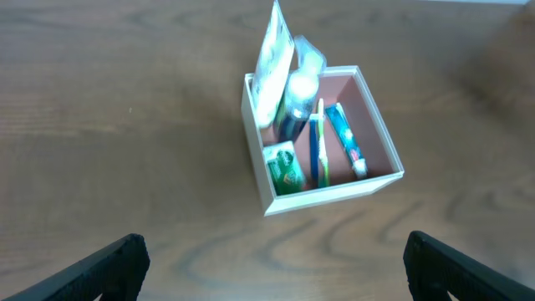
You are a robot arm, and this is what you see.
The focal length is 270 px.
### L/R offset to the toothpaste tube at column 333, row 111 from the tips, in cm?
11.7 cm right or so.

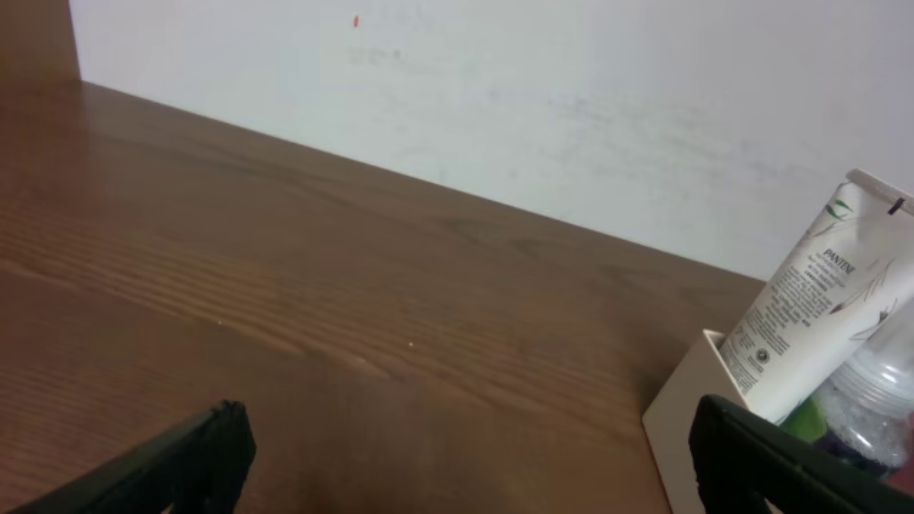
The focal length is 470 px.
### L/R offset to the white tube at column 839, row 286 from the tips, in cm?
19.7 cm right or so.

